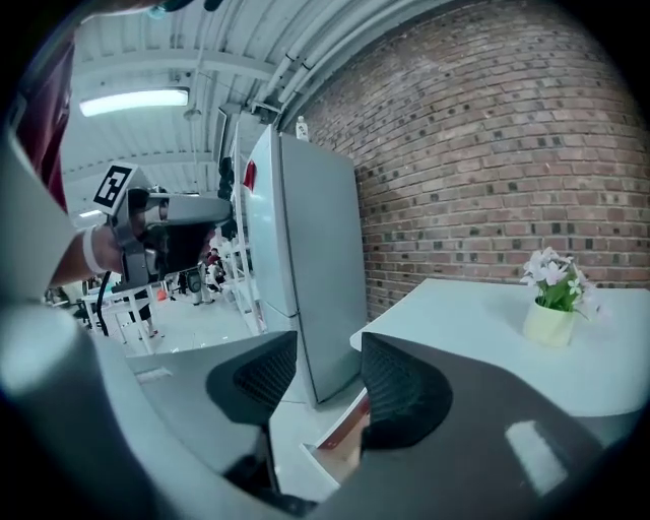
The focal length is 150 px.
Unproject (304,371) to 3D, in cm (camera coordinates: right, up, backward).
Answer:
(-11.3, -55.3, -65.1)

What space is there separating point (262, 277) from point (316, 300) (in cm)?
32.7

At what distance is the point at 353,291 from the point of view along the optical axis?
0.861 meters

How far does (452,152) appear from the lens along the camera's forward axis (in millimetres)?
489

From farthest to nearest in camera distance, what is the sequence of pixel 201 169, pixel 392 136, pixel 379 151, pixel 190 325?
pixel 201 169 > pixel 190 325 > pixel 379 151 > pixel 392 136

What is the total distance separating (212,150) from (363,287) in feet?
9.627

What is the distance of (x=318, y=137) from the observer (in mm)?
1139

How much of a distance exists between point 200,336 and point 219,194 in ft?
6.171

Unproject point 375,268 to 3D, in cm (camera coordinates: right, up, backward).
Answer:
(30.4, -6.2, -94.2)

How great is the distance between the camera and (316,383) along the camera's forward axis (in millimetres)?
694

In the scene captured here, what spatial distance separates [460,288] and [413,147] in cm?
70.2

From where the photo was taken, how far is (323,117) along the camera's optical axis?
104.6 cm

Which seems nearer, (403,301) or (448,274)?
(403,301)

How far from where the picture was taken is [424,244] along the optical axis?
2.254ft

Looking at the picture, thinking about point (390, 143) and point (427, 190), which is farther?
point (390, 143)

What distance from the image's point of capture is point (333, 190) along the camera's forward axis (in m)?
0.748

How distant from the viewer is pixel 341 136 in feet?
3.117

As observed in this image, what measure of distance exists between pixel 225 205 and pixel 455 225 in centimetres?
80.2

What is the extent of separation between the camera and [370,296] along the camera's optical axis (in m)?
1.004

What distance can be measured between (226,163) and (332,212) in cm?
106.4

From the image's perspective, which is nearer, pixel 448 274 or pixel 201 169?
pixel 448 274

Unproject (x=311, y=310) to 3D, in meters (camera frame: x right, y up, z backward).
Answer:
(-0.072, -0.232, -0.669)

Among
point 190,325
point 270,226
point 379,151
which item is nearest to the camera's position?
point 270,226
